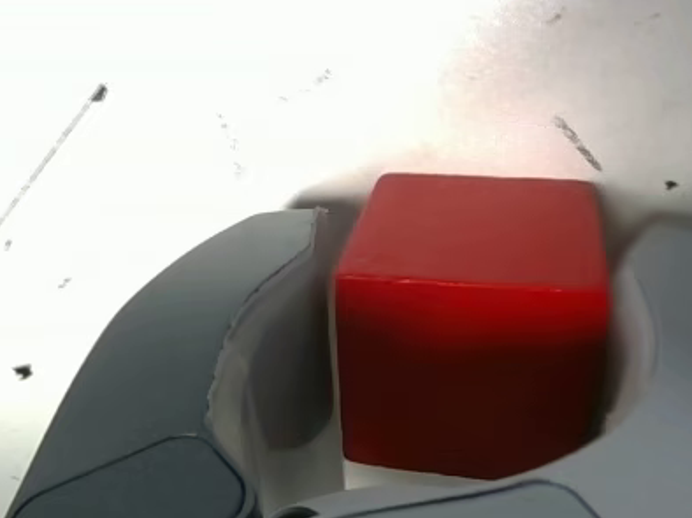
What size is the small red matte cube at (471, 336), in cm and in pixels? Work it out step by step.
Physical size ≈ 5.3 cm
Opposite edges: (466, 474), (478, 177)
Size in the image = √((478 − 466)² + (474 − 177)²) = 297 px
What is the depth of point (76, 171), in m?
0.15
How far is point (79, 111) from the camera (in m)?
0.15
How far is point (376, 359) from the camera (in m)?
0.11
